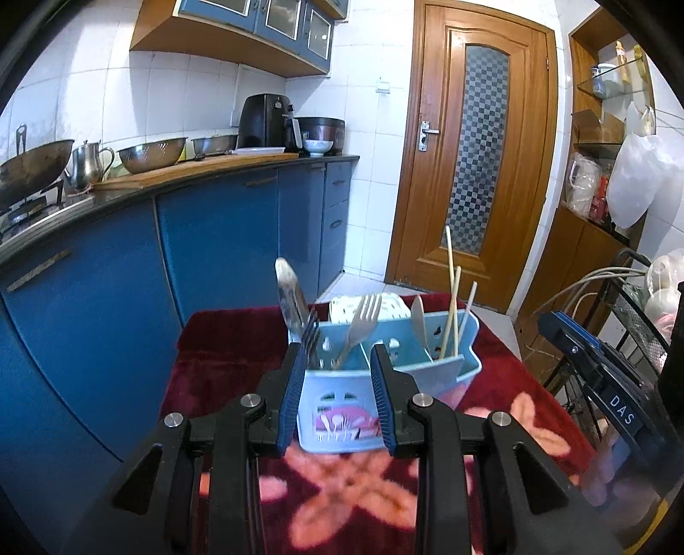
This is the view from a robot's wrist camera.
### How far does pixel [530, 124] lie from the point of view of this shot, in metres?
0.965

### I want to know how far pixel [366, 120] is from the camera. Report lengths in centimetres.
131.7

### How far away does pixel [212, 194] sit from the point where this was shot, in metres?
0.572

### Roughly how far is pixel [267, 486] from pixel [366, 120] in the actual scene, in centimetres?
163.3

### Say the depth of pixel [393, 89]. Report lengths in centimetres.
117.6

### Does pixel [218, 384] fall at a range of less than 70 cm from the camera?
yes

